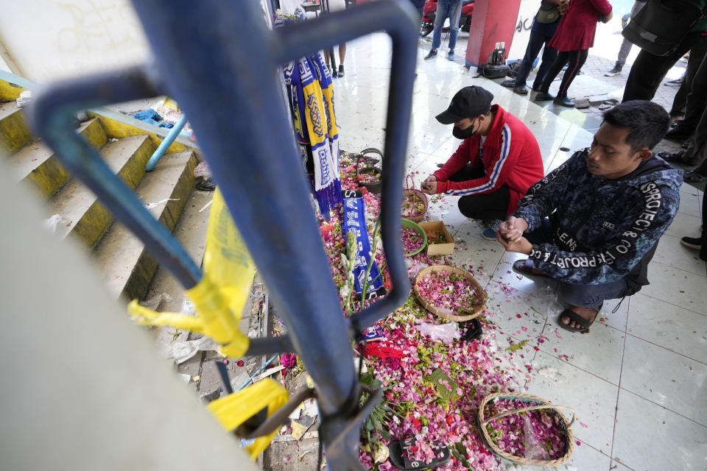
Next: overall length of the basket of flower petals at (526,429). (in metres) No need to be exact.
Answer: approx. 0.3 metres
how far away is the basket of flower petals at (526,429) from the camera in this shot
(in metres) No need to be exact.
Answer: approx. 1.2 metres
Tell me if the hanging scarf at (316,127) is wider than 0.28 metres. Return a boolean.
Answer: false
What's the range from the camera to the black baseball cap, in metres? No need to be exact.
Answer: approx. 1.6 metres
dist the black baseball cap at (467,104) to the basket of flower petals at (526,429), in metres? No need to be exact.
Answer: approx. 1.2 metres
